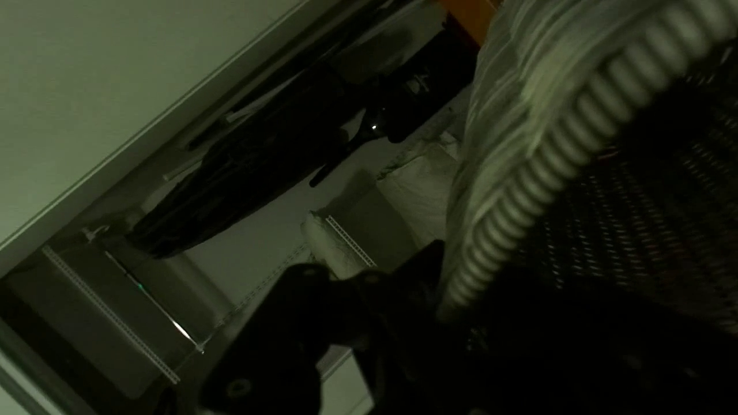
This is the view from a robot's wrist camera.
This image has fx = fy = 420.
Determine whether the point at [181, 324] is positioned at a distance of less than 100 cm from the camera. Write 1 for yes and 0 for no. 0
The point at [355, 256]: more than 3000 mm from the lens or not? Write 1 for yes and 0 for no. 0
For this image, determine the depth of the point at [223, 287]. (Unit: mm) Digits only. 1713
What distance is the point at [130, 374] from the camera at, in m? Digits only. 1.351
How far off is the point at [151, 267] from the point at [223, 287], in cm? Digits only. 27.9
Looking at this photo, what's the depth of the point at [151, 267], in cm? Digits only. 157.4
